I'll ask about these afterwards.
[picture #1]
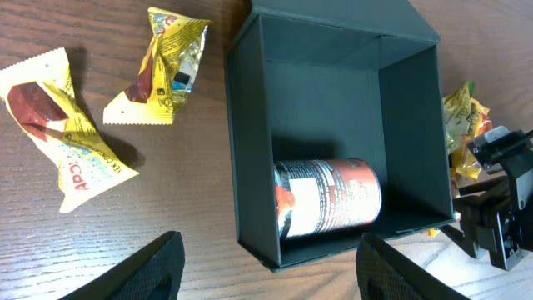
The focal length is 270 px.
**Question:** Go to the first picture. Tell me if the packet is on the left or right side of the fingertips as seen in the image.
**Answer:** left

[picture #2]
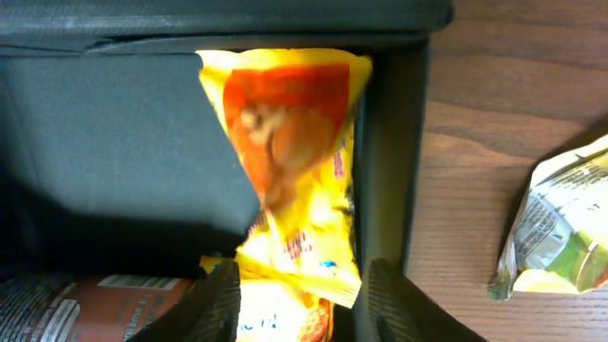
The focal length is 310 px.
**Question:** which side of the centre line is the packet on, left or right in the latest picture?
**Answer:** right

